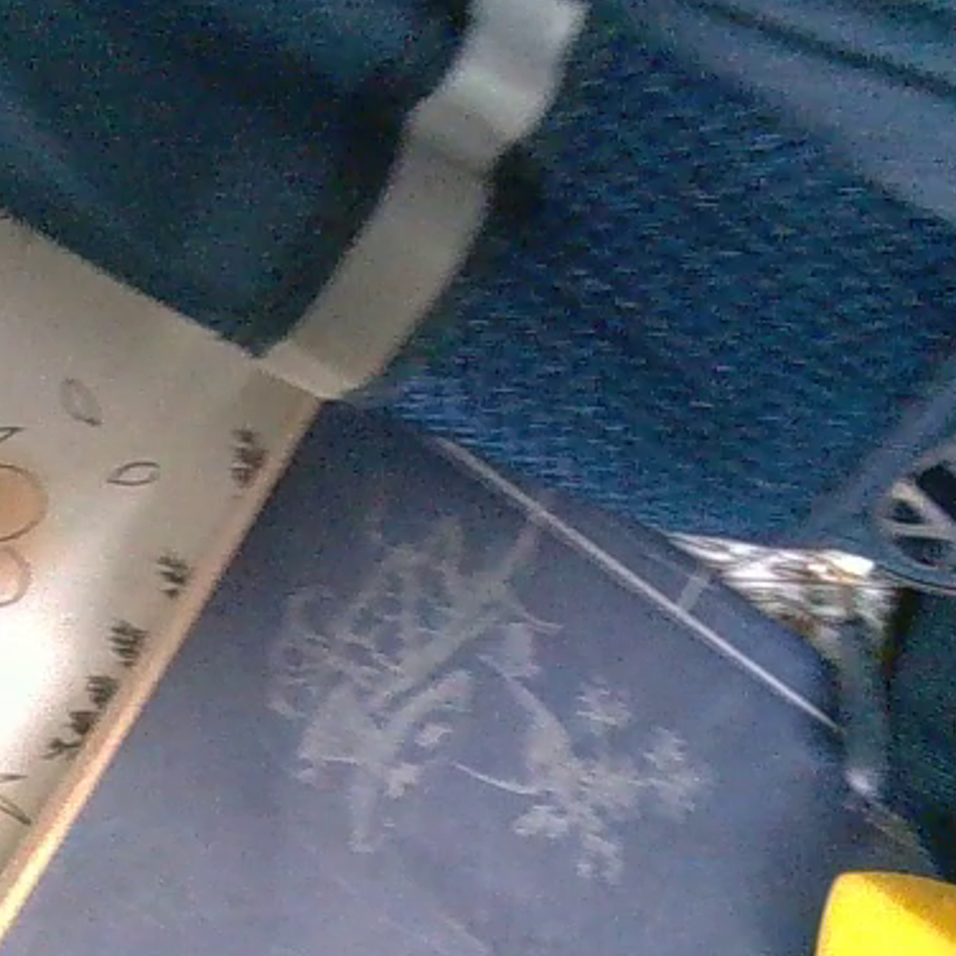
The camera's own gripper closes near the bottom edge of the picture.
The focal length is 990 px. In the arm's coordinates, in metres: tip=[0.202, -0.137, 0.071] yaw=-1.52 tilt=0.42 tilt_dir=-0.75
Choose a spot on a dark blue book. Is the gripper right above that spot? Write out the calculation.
Dark blue book: at (369, 916)
Going straight down, the gripper lands at: (246, 730)
Error right in the image ≈ 0.017 m
Error up in the image ≈ -0.029 m
Image right, in the arm's axes = (cos(yaw), sin(yaw)) = (cos(-1.52), sin(-1.52)) = (0.051, -0.999)
Image up, in the arm's axes = (-sin(yaw), cos(yaw)) = (0.999, 0.051)
Move = error right * image right + error up * image up = 0.017 * (0.051, -0.999) + (-0.029) * (0.999, 0.051) = (-0.028, -0.018) m
New position = tip + move = (0.202, -0.137) + (-0.028, -0.018) = (0.174, -0.155) m
Distance to move = sqrt((-0.028)^2 + (-0.018)^2) = 0.033 m
Lined up (within 0.02 m)? 0.033 >= 0.02, so no
